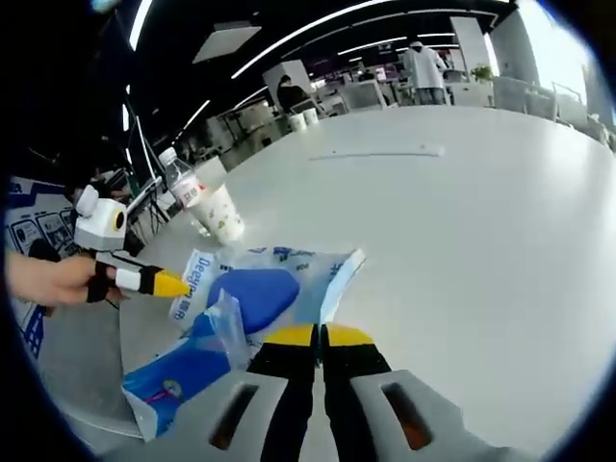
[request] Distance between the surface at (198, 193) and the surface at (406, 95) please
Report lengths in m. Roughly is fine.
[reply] About 3.44 m
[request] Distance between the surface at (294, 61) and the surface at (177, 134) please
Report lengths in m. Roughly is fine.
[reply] About 3.59 m
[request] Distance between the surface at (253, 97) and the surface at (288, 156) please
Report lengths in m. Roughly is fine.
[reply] About 5.30 m
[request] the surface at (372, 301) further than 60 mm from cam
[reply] Yep
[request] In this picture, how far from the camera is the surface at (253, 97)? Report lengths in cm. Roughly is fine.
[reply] About 430 cm
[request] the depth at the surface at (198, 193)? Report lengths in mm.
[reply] About 283 mm
